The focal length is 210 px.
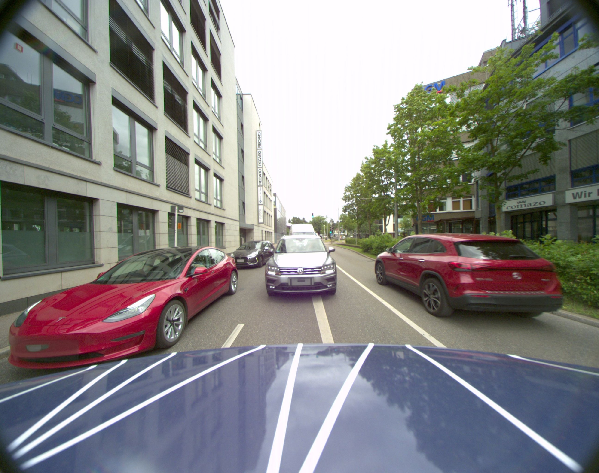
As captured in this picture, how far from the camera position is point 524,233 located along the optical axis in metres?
18.0

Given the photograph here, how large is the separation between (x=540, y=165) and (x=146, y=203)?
22.3 meters

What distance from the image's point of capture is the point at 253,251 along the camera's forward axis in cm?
1153

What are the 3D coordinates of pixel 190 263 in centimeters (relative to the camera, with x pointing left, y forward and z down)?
(220, 420, 49)

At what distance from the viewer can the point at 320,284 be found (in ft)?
16.0

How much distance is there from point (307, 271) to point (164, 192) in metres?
8.39

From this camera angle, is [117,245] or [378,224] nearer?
[117,245]

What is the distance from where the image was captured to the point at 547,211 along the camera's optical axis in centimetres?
1537

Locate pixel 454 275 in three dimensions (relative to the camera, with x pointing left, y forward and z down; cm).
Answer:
(-254, 346, 61)

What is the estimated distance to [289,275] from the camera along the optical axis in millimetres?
4833

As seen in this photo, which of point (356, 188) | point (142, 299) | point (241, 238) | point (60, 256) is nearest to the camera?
point (142, 299)

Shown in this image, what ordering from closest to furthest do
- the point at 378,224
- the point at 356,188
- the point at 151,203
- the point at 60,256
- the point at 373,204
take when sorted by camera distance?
the point at 60,256 → the point at 151,203 → the point at 373,204 → the point at 356,188 → the point at 378,224

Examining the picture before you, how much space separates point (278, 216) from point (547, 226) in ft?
161

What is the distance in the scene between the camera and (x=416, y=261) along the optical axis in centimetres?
492

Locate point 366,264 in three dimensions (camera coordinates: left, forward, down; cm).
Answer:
(-404, 1300, 158)

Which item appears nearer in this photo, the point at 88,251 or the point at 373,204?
the point at 88,251

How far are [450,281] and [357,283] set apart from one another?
13.7 feet

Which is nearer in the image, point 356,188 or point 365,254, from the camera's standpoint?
point 365,254

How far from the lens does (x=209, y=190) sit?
14426 mm

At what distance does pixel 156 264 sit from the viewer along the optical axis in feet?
13.7

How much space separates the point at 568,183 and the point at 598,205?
2.43 m

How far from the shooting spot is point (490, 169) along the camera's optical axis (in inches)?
477

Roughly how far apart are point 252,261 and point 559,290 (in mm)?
10047
